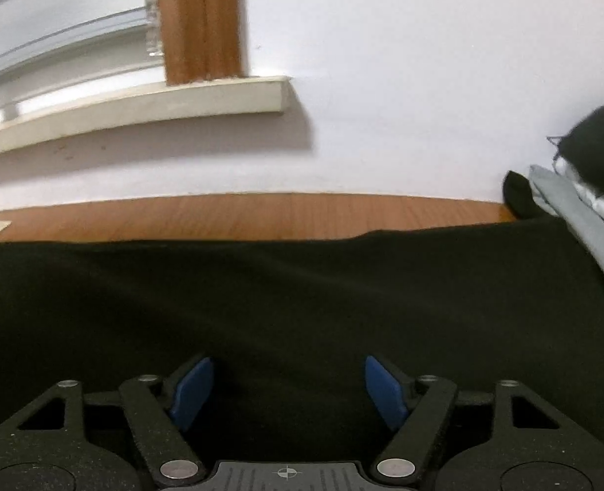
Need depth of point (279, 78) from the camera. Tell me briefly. The range from the camera to point (279, 78) is 27.4 centimeters.
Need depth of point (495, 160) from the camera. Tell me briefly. The range from the camera to point (495, 160) is 32.8 centimeters.
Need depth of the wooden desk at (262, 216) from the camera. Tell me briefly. The range from the camera to the wooden desk at (262, 216) is 31.0 centimeters.
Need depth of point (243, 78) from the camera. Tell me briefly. The range from the camera to point (243, 78) is 28.6 centimeters.
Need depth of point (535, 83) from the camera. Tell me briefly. The range from the camera to point (535, 83) is 28.6 centimeters.
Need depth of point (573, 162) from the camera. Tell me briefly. The range from the camera to point (573, 162) is 28.2 centimeters.
